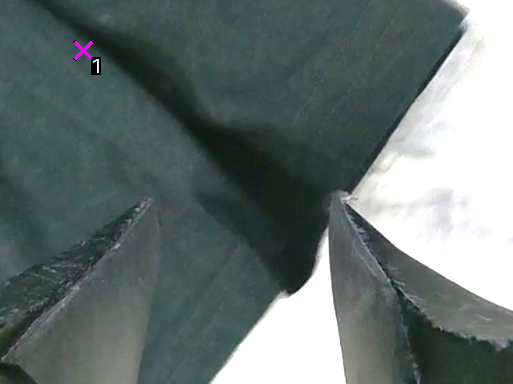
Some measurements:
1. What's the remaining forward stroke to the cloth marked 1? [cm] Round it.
Roughly 4 centimeters
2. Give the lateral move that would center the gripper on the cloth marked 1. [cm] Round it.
5 centimeters to the left
